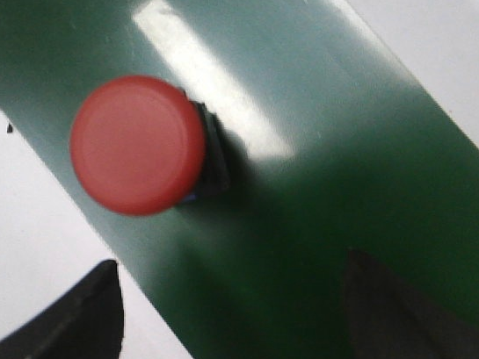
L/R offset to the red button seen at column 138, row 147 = 0.025 m left.
